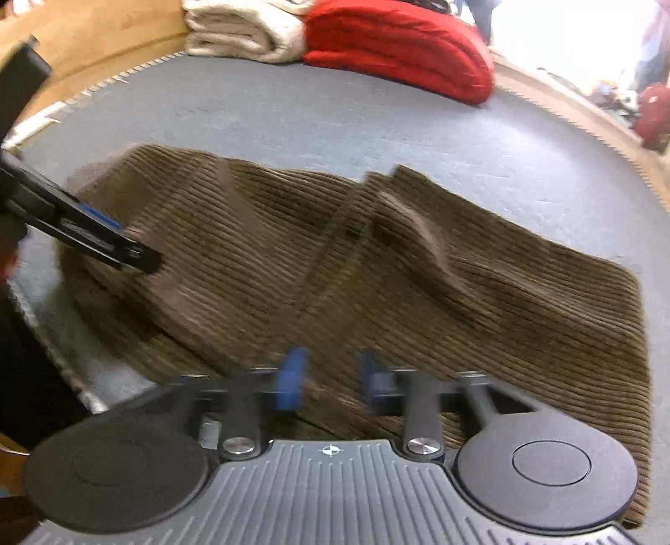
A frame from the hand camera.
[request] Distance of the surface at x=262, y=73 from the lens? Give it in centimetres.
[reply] 69.2 cm
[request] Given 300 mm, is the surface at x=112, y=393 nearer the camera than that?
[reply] Yes
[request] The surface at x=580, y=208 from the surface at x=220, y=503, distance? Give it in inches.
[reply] 23.7 in
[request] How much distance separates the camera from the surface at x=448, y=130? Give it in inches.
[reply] 20.5 in
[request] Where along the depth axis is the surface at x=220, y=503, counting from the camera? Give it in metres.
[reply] 0.042 m
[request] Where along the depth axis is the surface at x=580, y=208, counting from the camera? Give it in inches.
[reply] 16.1 in
